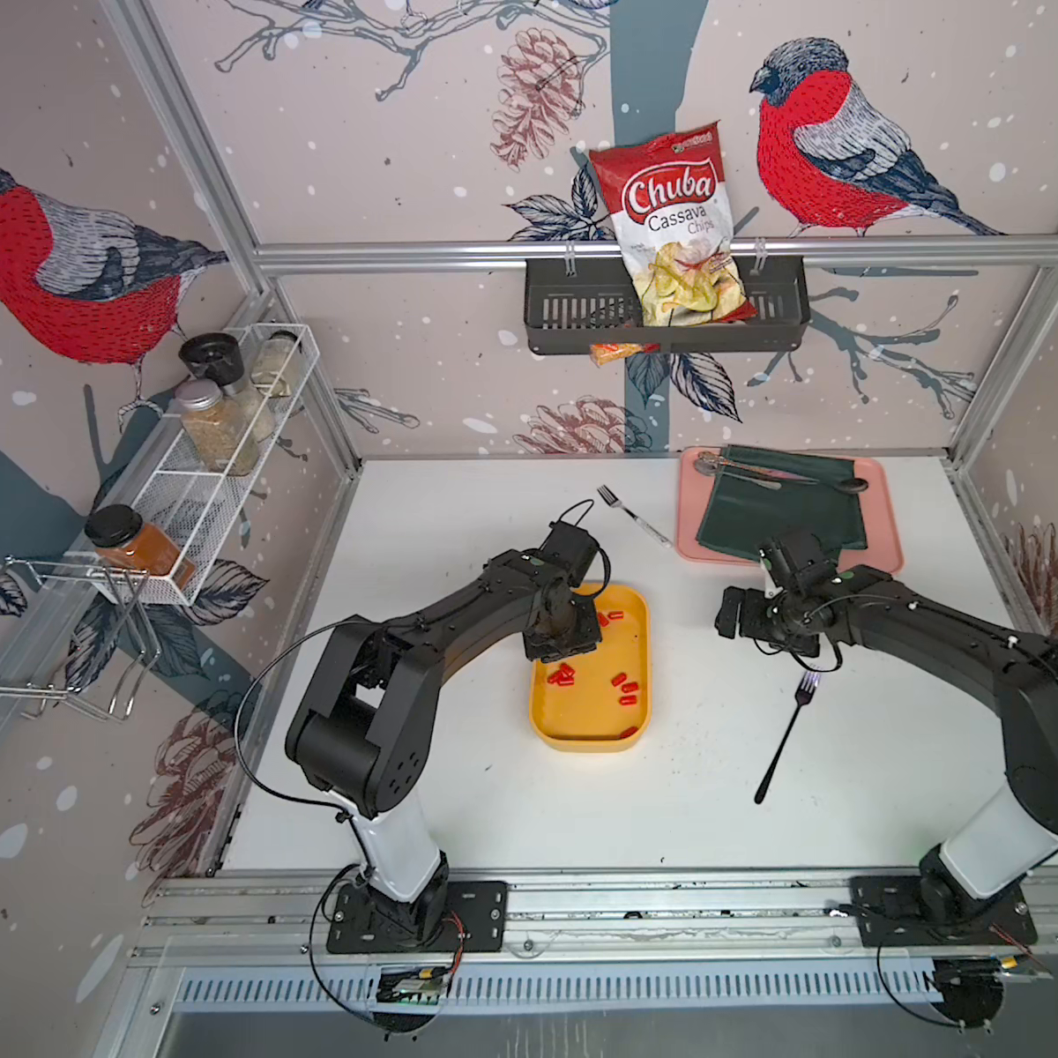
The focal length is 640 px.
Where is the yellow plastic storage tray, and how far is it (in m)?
(598, 700), 0.917 m
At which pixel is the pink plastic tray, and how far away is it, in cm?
(881, 555), 107.9 cm
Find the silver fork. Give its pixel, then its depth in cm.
(664, 540), 110.1 cm
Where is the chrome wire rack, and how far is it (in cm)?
(42, 637), 58.3 cm
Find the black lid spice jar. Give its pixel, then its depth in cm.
(216, 355), 74.8 cm
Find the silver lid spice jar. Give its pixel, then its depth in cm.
(212, 420), 72.2 cm
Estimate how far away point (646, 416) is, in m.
1.230
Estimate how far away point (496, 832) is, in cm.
83.9
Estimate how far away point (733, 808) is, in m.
0.831
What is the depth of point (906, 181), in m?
0.906
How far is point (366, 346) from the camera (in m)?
1.116
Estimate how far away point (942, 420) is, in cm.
124.0
